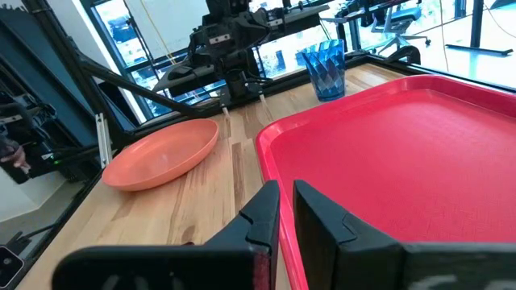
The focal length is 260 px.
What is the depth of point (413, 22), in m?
3.238
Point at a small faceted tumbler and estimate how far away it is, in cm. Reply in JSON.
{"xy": [323, 55], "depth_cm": 54.5}
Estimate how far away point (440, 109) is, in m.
0.413
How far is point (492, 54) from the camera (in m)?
2.511
